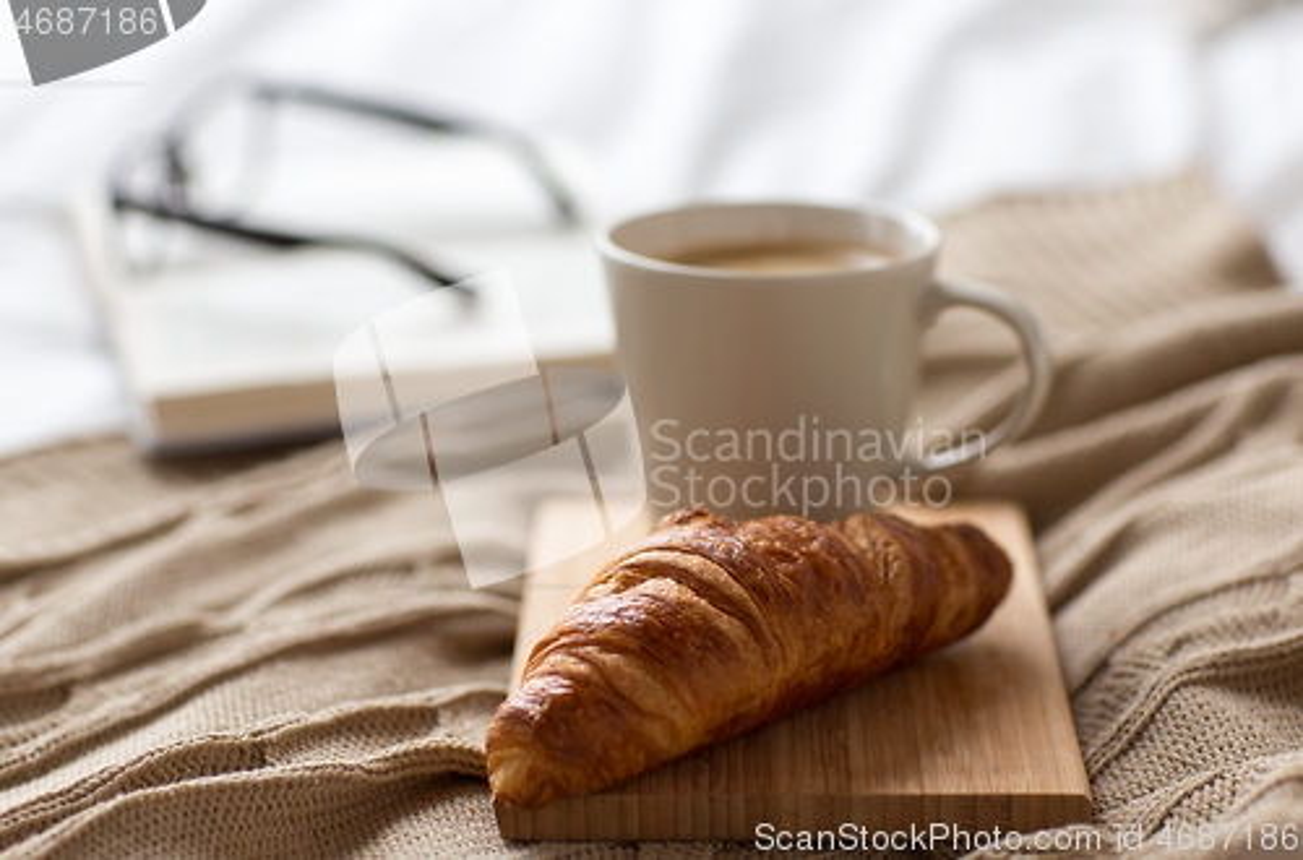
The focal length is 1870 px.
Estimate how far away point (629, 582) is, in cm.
41.8
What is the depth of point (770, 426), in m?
0.475
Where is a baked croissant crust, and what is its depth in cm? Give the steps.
Location: (728, 639)
Edges: (488, 733), (988, 540)
Span in pixels = sqrt((988 - 488)^2 + (733 - 540)^2) = 536 px
True span: about 11.8 cm
Depth = focal length * true span / span in pixels = 1870 * 11.8 / 536 = 41.2 cm
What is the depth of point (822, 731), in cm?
42.6
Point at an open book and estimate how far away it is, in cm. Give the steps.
Location: (311, 301)
Edges: (113, 347), (598, 274)
Span in pixels = sqrt((598 - 113)^2 + (347 - 274)^2) = 490 px
True span: about 16.4 cm
Depth = focal length * true span / span in pixels = 1870 * 16.4 / 490 = 62.6 cm
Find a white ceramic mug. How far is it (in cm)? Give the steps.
Location: (793, 360)
Edges: (621, 340), (1048, 387)
Span in pixels = sqrt((1048 - 621)^2 + (387 - 340)^2) = 430 px
True span: about 11.0 cm
Depth = focal length * true span / span in pixels = 1870 * 11.0 / 430 = 47.8 cm
